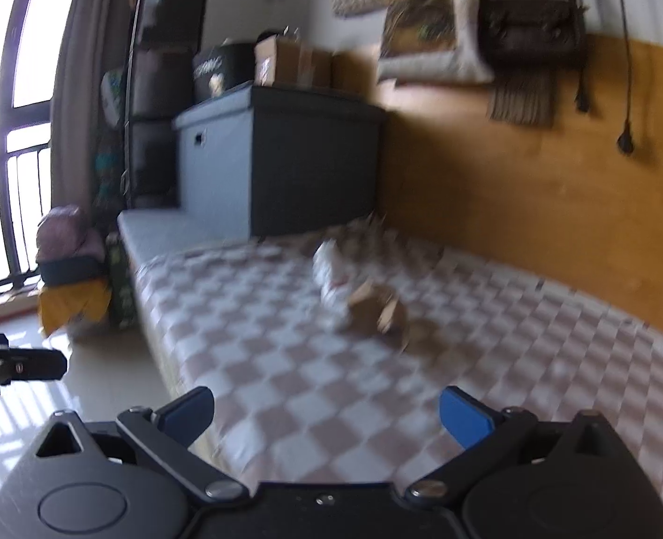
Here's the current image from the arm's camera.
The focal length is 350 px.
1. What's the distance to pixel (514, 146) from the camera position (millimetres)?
592 mm
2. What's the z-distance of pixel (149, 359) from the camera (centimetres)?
119.4 cm
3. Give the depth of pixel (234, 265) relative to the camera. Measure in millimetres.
632 mm
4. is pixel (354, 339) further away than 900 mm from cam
no
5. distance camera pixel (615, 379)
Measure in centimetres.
34.2 cm
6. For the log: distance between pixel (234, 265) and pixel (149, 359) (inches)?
33.3 in
